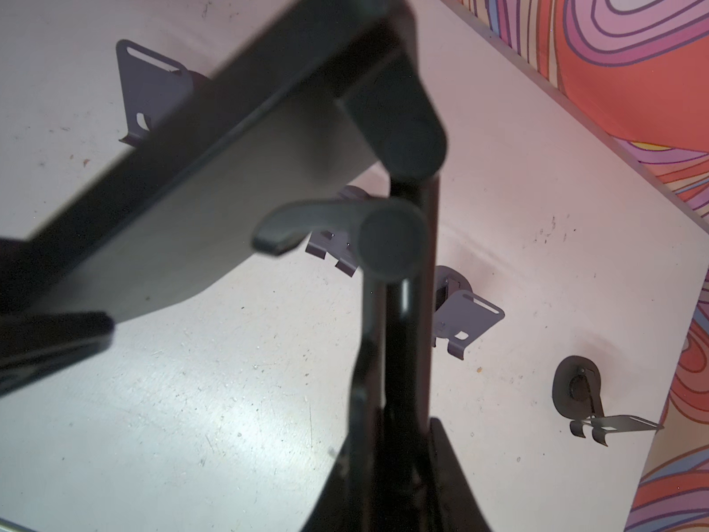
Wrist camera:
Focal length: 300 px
How far must I translate sideways so my jaws align with the darker stand seen at [580, 386]?
A) 25.5 cm left
B) 25.5 cm right
Answer: B
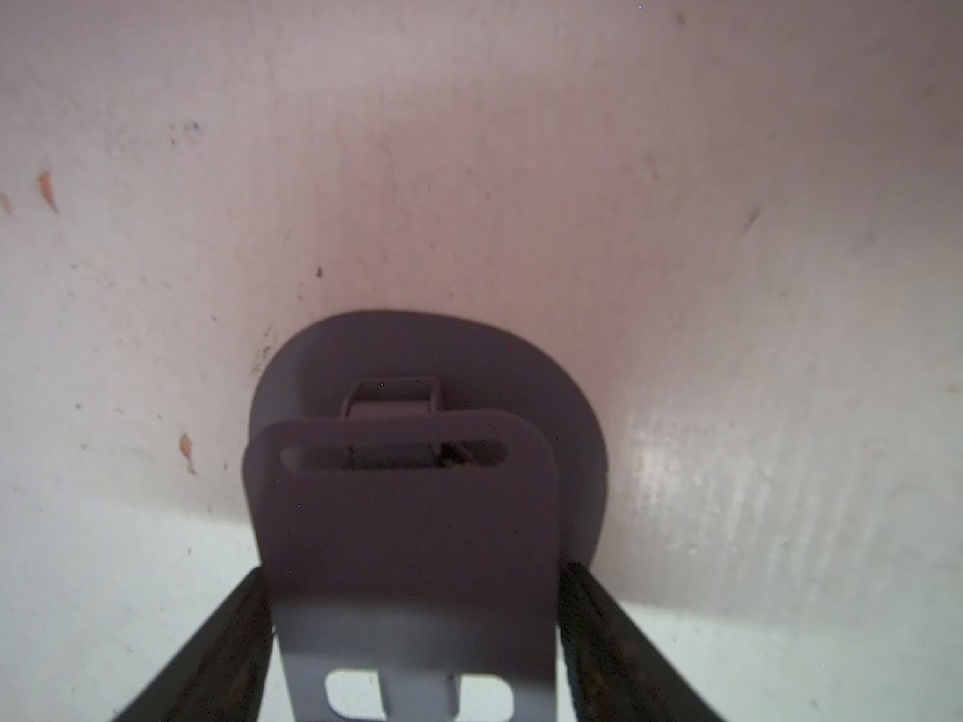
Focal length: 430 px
How far must I translate sideways so my jaws align with the grey phone stand seen at [405, 526]? I need it in centimetres.
Answer: 0.3 cm left.
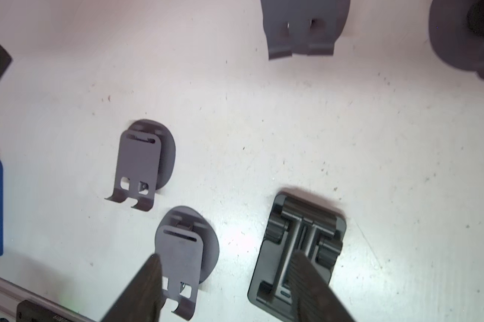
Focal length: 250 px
How far must I translate sideways so my jaws align with the folded grey stand seen at [185, 250]?
A) 5.0 cm left
B) 5.0 cm right
Answer: A
